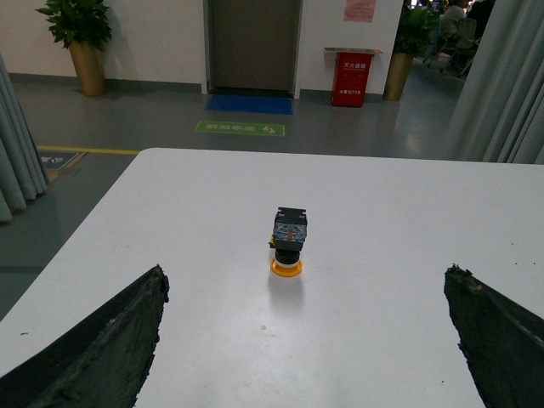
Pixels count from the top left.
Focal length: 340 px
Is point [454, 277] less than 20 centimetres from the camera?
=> yes
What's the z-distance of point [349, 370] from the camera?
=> 29.2 centimetres
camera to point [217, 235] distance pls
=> 46.3 centimetres
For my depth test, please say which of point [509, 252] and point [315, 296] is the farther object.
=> point [509, 252]
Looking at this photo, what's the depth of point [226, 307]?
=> 34.9 centimetres
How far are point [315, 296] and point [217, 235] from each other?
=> 16.5 centimetres
